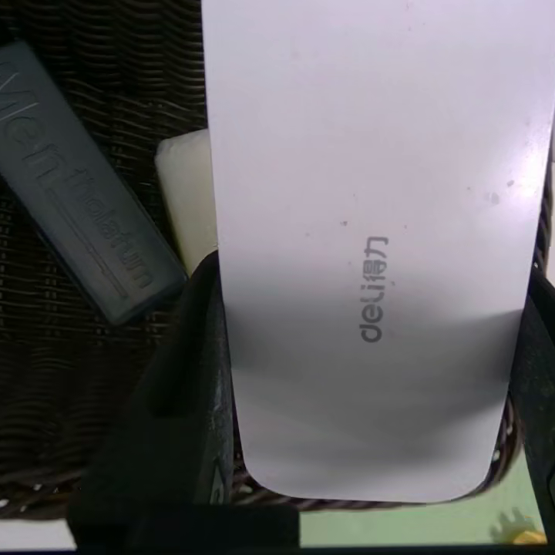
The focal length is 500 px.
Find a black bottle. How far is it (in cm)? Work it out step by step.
Location: (58, 185)
Edges: (2, 176), (79, 121)
Size in pixels = sqrt((79 - 2)^2 + (176 - 121)^2) = 95 px
Real size ≈ 3.2 cm
Depth = focal length * real size / size in pixels = 500 * 3.2 / 95 = 16.8 cm
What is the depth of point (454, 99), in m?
0.081
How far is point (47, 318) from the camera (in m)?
0.228
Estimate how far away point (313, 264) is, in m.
0.093
